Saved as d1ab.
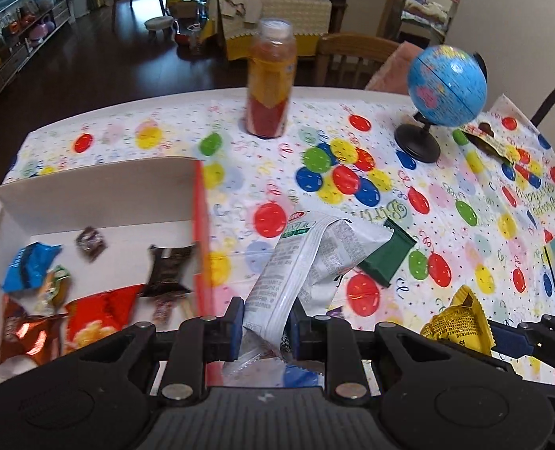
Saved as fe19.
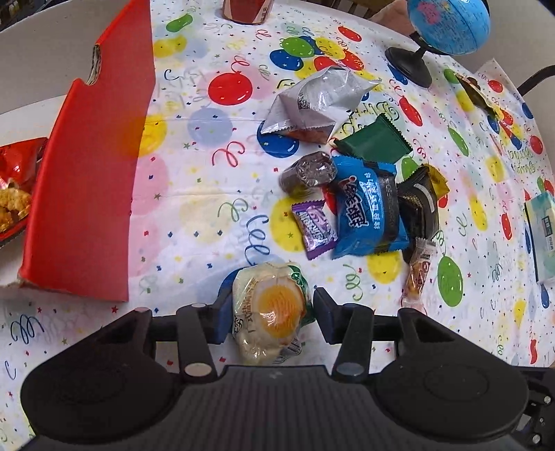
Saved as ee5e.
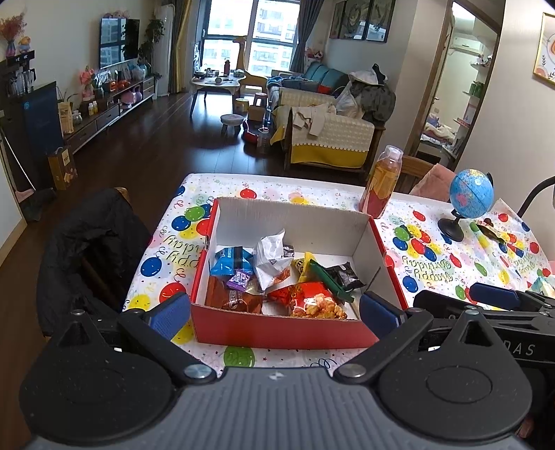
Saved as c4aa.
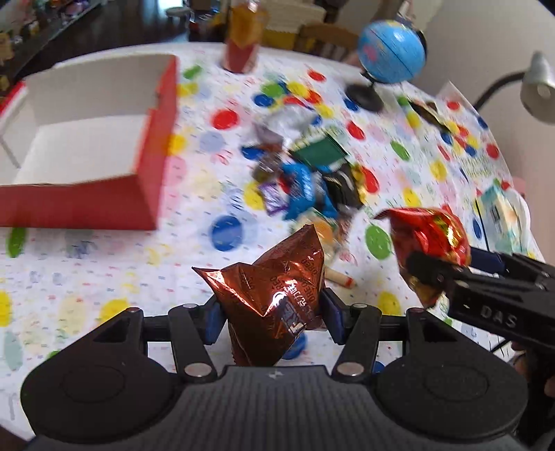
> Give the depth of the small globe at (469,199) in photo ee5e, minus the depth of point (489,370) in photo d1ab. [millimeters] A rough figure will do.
487
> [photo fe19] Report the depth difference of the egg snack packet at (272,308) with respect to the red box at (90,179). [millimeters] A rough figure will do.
31
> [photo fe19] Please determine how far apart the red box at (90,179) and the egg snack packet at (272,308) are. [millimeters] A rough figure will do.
110
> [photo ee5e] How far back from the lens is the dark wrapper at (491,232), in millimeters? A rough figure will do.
671
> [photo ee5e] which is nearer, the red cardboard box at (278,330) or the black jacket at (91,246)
red cardboard box
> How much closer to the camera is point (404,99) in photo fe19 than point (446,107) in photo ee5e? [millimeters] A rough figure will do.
2662
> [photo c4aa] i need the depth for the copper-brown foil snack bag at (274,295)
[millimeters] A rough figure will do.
125
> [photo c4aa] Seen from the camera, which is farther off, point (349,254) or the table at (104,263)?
point (349,254)
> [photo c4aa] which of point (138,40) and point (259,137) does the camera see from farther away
point (138,40)
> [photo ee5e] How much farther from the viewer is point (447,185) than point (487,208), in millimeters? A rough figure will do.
425
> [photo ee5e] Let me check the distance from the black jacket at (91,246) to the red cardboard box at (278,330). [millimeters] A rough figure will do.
442
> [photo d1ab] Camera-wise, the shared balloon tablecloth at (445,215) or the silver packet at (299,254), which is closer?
silver packet
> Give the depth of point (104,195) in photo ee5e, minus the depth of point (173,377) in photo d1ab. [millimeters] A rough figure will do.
452
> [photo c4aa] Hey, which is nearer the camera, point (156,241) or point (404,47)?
point (156,241)
